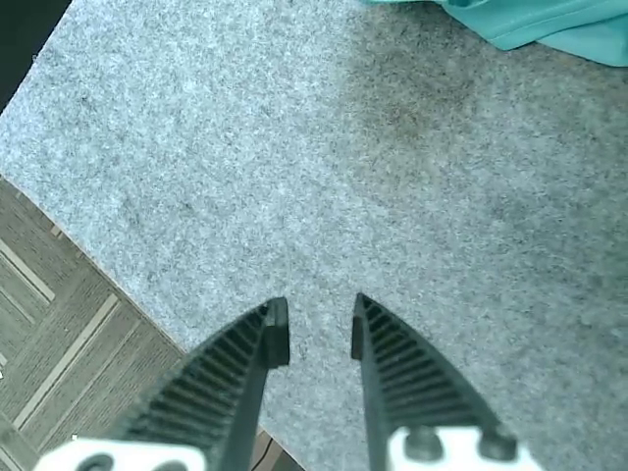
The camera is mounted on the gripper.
**Range to the wood-pattern floor at (59, 354)? [m] Digits only.**
1.063

**How far apart, point to point, are point (534, 150) and the wood-pattern floor at (59, 354)? [m] Digits only.**
1.142

**Work out how far point (148, 18) is from the camera's viewpoint. [m] Digits only.**
0.298

**What is the depth value of point (269, 265)? [m] Digits only.**
0.286

**what depth is point (337, 228) at
[m] Digits only.**
0.275

**Estimate depth: point (534, 150). [m] Digits only.**
0.250

**Which is the closer of the two, point (607, 206) or point (197, 255)?**
point (607, 206)

